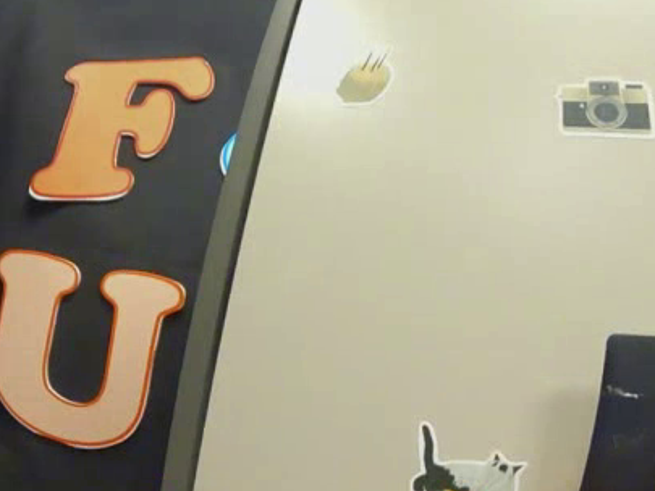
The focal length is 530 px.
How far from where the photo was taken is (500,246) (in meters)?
0.238

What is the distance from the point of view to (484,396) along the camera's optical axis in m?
0.217

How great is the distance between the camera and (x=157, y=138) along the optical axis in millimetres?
786

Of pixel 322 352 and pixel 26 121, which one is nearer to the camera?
pixel 322 352

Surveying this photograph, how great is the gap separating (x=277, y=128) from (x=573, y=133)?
6.54 inches

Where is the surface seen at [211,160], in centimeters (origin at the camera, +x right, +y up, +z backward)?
(-18.0, 15.1, -78.2)

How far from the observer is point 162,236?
744 millimetres

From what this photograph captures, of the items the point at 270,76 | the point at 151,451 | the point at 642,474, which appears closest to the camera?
the point at 642,474

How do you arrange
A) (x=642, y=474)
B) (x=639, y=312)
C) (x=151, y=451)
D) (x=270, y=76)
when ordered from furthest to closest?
(x=151, y=451) > (x=270, y=76) > (x=639, y=312) > (x=642, y=474)

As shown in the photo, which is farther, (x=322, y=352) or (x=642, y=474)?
(x=322, y=352)

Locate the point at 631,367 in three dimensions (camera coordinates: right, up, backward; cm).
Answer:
(11.8, -5.1, -17.0)

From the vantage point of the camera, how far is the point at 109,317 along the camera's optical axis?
2.306 ft

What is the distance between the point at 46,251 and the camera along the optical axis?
2.398 feet

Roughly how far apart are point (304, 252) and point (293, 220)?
0.022m

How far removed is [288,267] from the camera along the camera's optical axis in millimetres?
264

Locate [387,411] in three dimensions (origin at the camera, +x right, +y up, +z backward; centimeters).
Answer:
(2.8, -8.7, -22.7)

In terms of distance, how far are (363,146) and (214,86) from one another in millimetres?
633

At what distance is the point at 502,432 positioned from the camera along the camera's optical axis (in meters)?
0.209

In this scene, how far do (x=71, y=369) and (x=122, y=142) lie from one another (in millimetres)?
416

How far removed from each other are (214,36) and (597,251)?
84.1 centimetres

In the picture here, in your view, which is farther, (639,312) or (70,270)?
(70,270)

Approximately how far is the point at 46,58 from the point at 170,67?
28.0cm

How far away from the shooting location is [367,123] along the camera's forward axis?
0.280 meters
